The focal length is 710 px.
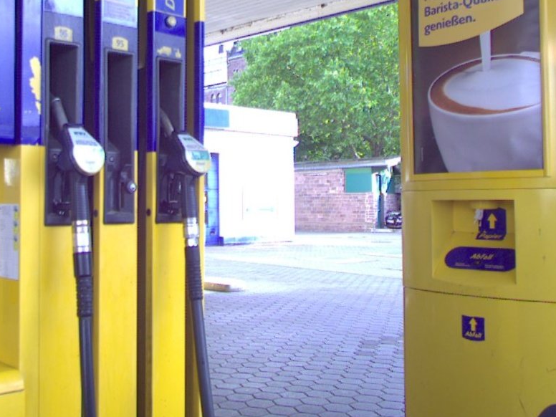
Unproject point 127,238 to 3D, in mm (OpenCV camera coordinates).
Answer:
(-2208, 439, 10260)

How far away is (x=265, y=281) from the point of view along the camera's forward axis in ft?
42.0

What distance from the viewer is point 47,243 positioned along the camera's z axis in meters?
19.8

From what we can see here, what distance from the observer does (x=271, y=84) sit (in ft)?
130

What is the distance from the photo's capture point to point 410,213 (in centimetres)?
402

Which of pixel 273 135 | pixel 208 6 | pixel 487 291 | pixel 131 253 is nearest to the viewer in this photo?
pixel 208 6

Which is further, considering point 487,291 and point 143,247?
point 487,291

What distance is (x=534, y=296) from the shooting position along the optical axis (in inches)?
472

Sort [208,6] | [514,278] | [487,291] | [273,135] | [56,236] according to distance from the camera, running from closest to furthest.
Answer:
[208,6] → [487,291] → [514,278] → [56,236] → [273,135]

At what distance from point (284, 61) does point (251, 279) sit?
28.1 m

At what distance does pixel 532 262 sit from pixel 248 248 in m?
7.82

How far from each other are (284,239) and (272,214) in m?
1.09

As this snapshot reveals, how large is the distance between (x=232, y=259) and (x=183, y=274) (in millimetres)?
7357

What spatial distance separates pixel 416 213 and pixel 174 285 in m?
7.37

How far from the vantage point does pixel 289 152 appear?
26.0 metres

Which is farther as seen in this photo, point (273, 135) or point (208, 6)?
point (273, 135)

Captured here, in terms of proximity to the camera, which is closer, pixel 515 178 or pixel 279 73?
pixel 515 178

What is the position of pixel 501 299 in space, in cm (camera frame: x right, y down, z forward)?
(332, 132, 1170)

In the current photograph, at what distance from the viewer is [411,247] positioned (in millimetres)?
3983

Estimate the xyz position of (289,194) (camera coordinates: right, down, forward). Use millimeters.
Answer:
(353, -489, 26014)

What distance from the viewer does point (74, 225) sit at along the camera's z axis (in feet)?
64.3

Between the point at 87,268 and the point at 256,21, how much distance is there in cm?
603

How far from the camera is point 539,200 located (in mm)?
3543
